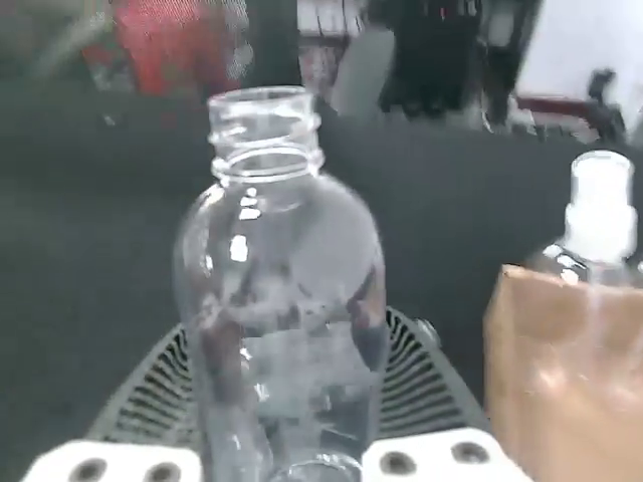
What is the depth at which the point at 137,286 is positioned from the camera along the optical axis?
1.023 feet

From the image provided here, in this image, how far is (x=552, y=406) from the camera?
0.24 m

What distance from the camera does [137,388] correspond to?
11.6 cm

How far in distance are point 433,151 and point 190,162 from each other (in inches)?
8.03

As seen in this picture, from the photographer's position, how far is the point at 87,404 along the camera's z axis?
0.864 ft

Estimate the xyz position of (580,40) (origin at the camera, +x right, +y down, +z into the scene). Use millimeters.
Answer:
(863, -643, 1493)

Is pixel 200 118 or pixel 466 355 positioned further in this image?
pixel 200 118

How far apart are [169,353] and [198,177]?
10.42 inches

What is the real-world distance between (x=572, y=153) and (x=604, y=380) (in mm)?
188

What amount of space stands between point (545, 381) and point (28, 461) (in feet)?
0.94

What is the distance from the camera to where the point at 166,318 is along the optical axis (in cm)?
29.4

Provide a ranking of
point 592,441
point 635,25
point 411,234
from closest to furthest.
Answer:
point 592,441 < point 411,234 < point 635,25

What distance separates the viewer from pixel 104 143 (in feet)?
1.35

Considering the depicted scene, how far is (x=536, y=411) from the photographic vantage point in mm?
244

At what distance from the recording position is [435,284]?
0.973 feet

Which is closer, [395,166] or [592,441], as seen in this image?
[592,441]

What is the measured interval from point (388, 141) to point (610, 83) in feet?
4.60

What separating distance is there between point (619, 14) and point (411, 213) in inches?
58.23

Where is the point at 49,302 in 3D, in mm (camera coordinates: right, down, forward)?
(-179, 44, 308)

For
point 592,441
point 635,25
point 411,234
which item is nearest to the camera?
point 592,441

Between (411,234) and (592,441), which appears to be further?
(411,234)

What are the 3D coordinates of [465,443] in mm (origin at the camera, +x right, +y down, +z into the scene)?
(32, 44, 98)

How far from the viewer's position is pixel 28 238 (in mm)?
346
